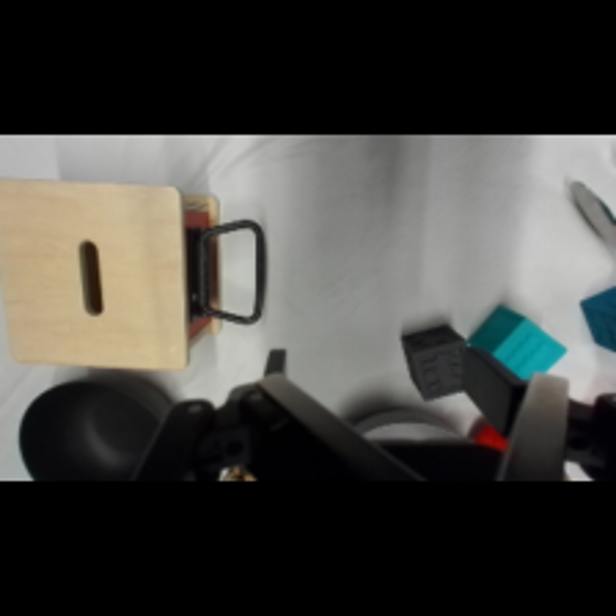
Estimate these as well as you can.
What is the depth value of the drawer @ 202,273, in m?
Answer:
about 0.318 meters
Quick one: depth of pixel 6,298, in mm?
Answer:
about 281 millimeters
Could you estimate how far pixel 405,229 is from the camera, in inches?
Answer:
about 14.2 inches
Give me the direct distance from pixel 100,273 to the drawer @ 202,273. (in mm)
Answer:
about 83 millimeters
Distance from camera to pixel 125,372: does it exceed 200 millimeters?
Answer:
yes
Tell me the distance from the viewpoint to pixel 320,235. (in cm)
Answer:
about 36.4 centimeters
